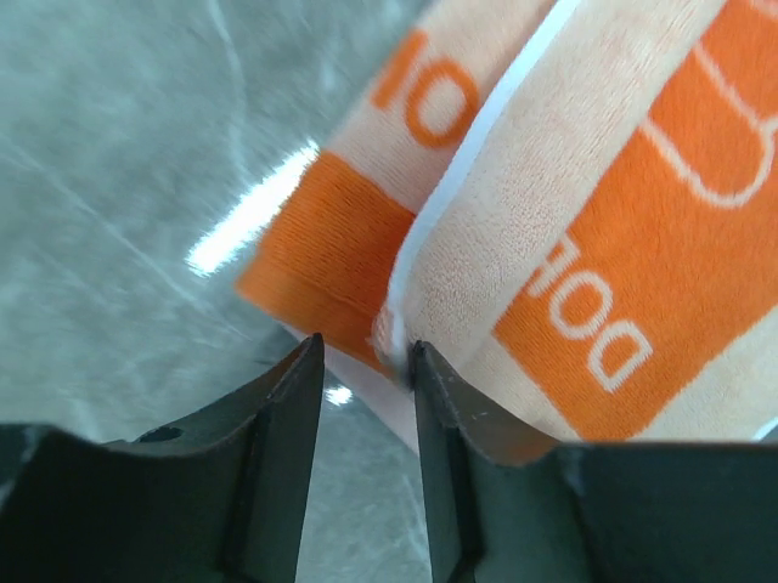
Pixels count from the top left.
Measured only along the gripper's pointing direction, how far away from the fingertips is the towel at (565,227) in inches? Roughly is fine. 2in
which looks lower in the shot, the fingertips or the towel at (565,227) the fingertips
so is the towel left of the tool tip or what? no
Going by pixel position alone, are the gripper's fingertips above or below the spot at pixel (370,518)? above
